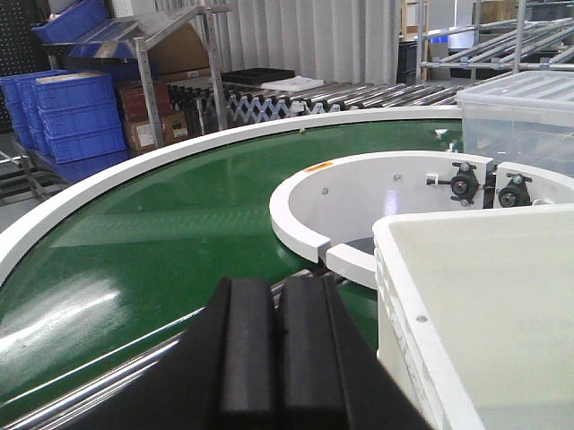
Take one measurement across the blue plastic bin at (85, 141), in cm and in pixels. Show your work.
Physical size: about 15.6 cm
Opposite edges: (84, 133), (87, 156)
Size in pixels = sqrt((87 - 84)^2 + (156 - 133)^2) = 23 px
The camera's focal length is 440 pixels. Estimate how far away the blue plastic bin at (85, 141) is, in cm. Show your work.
Distance = focal length * physical size / size in pixels = 440 * 15.6 / 23 = 298.4 cm
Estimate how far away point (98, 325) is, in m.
0.673
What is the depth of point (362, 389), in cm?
7.8
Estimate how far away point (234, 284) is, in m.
0.113
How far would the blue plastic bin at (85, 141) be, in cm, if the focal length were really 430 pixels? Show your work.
Distance = focal length * physical size / size in pixels = 430 * 15.6 / 23 = 291.7 cm
